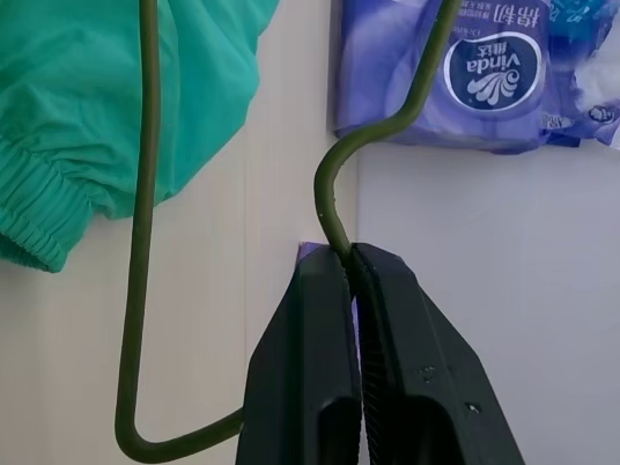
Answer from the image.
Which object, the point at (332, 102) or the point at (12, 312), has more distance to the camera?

point at (332, 102)

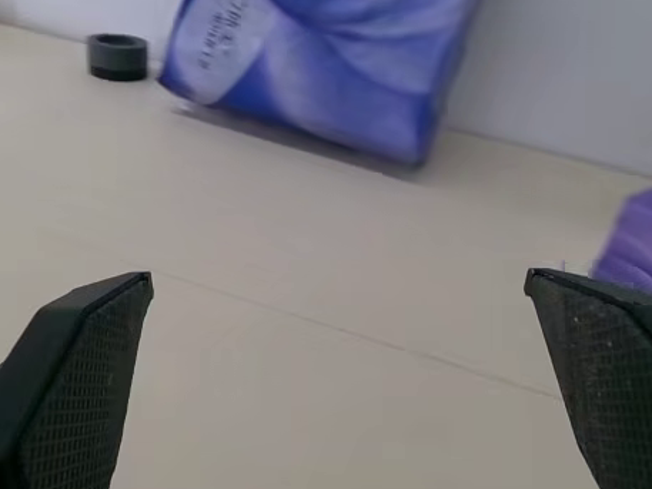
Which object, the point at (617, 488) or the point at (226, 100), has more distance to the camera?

point at (226, 100)

